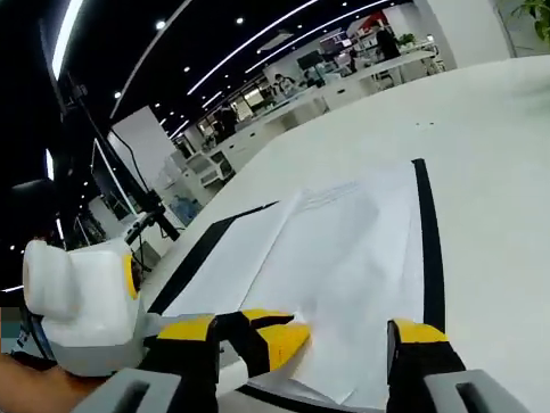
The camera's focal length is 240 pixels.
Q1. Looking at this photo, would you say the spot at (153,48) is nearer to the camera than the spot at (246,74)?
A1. Yes

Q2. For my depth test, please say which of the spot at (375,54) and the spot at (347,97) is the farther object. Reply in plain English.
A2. Of the spot at (375,54) and the spot at (347,97), the more remote from the camera is the spot at (375,54).

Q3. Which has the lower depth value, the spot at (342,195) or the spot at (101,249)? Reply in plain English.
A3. Of the spot at (342,195) and the spot at (101,249), the lower depth value goes to the spot at (101,249).

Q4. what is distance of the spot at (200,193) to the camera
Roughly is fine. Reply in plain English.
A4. The estimated depth of the spot at (200,193) from the camera is 3.6 meters.

